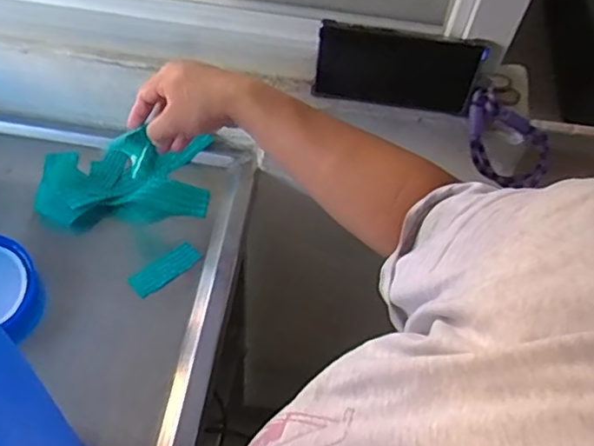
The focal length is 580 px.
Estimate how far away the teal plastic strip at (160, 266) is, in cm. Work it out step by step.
Edge pixels: (134, 291), (195, 249)
True size ≈ 8.4 cm
Size in pixels = √((195 - 134)² + (291 - 249)²) = 74 px
Depth = focal length × true size / size in pixels = 580 × 8.4 / 74 = 65.8 cm
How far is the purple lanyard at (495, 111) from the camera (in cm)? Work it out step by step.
Edge pixels: (491, 90), (492, 181)
True size ≈ 10.0 cm
Size in pixels = √((492 - 491)² + (181 - 90)²) = 91 px
Depth = focal length × true size / size in pixels = 580 × 10.0 / 91 = 63.7 cm
